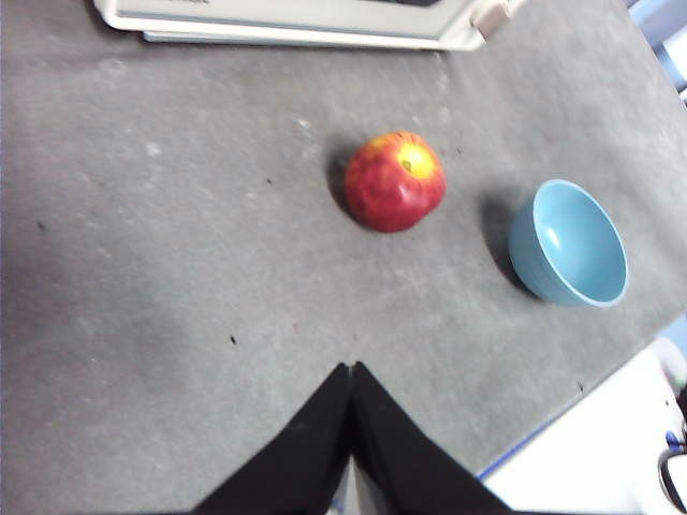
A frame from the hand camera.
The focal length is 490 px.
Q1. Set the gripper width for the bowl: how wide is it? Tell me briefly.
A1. Probably around 0.117 m.

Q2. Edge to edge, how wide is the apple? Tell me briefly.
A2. Just about 0.081 m.

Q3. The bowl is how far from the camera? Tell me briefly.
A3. Depth: 0.496 m.

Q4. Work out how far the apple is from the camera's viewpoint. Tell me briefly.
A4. Depth: 0.357 m.

